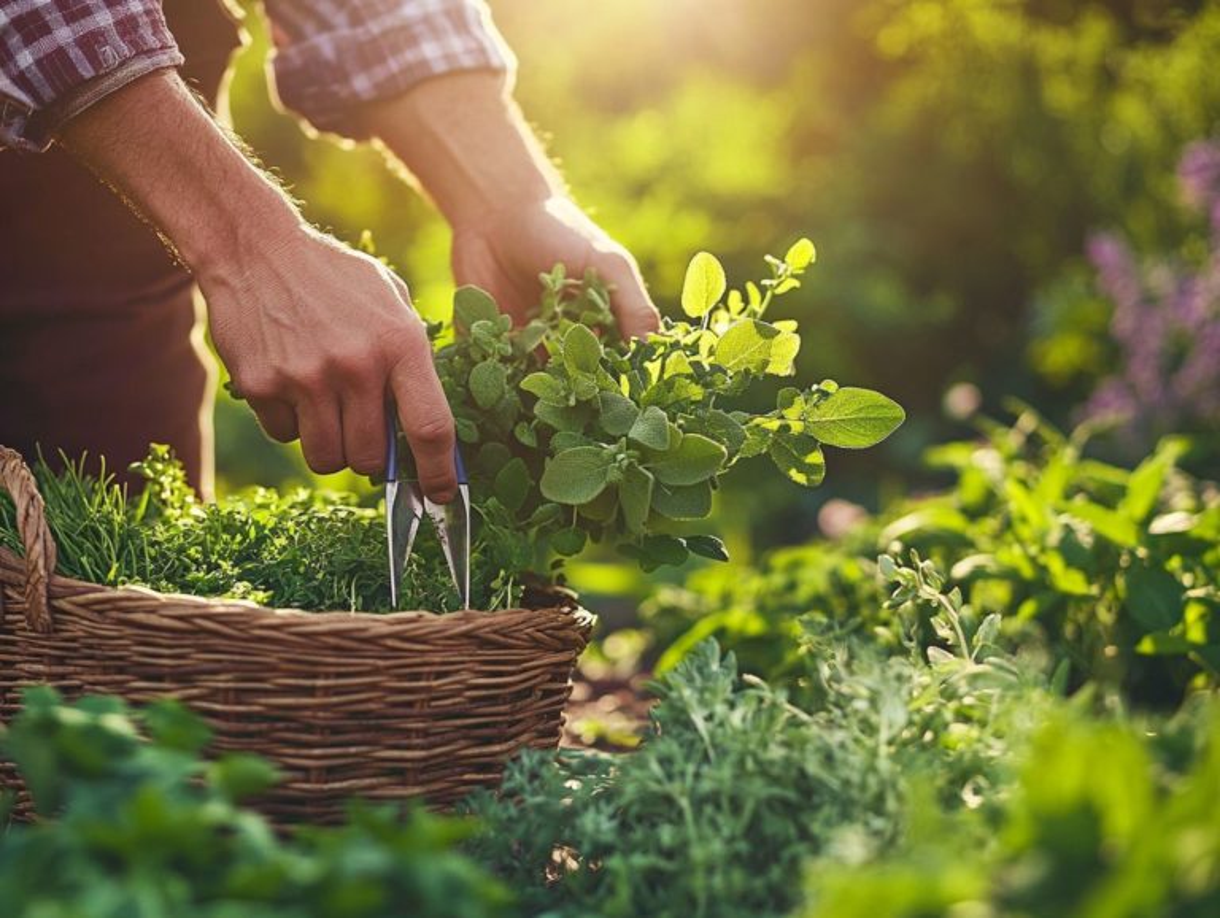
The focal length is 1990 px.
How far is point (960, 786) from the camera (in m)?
0.73
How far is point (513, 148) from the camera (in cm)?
107.4
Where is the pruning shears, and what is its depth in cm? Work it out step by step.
Position in the image: (413, 515)
Endpoints: (389, 412), (463, 607)
Size in pixels = √((463 - 389)² + (607 - 412)²) = 209 px
Actual size ≈ 9.0 cm
Depth = focal length × actual size / size in pixels = 1990 × 9.0 / 209 = 85.7 cm
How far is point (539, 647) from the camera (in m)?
0.82
